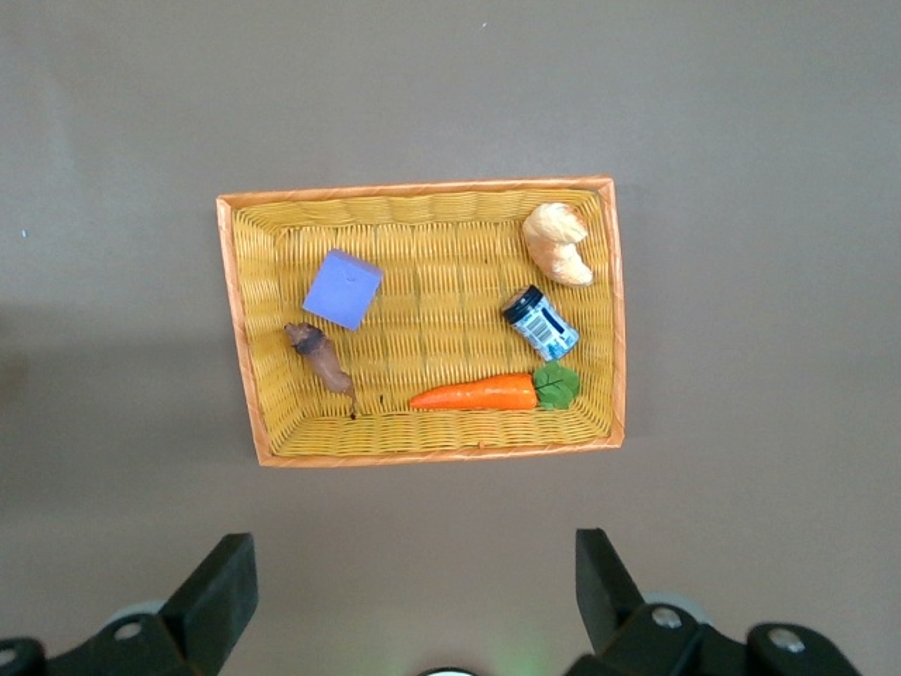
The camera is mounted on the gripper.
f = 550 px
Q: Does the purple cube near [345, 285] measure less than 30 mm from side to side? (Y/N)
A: N.
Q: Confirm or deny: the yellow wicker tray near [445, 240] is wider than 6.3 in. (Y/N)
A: Y.
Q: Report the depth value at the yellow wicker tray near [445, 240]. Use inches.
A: 23.6
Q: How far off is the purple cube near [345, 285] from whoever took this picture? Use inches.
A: 21.6
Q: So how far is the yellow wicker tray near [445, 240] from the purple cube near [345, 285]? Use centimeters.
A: 12.5
